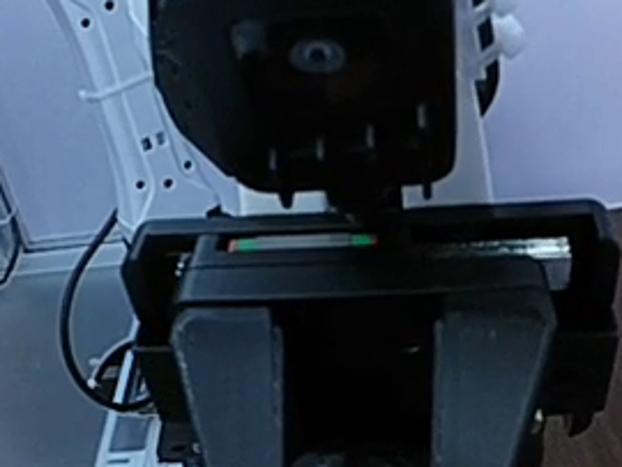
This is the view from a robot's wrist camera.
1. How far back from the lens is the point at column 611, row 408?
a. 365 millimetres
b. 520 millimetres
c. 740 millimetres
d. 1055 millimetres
b.
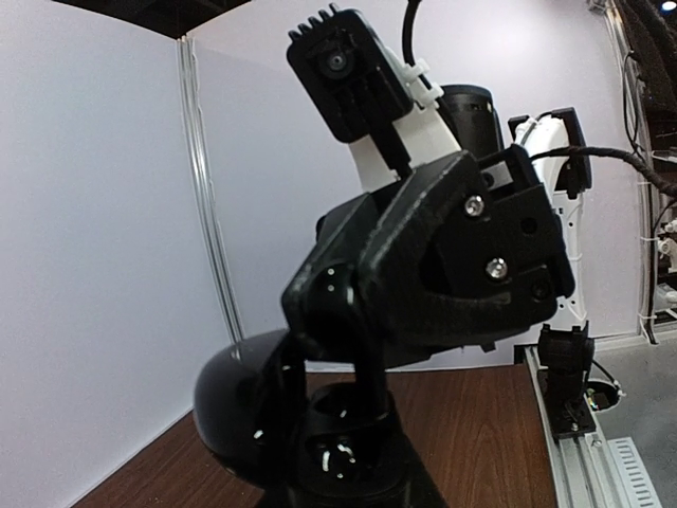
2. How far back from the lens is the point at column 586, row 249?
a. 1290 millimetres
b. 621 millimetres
b.
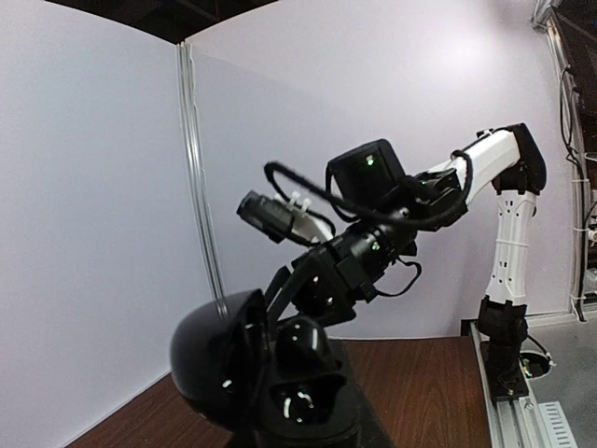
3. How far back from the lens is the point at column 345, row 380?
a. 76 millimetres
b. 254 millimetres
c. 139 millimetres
a.
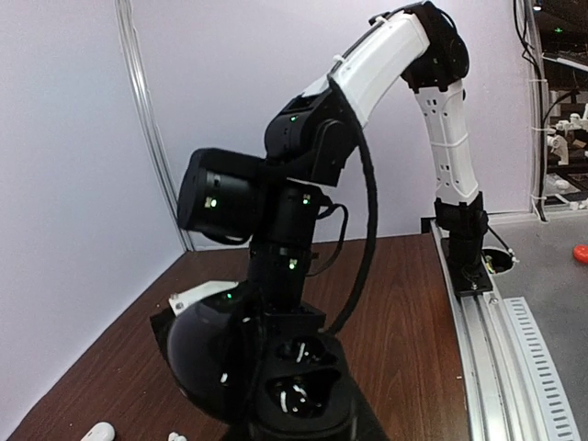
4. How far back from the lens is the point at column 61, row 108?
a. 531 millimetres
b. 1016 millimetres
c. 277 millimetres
a.
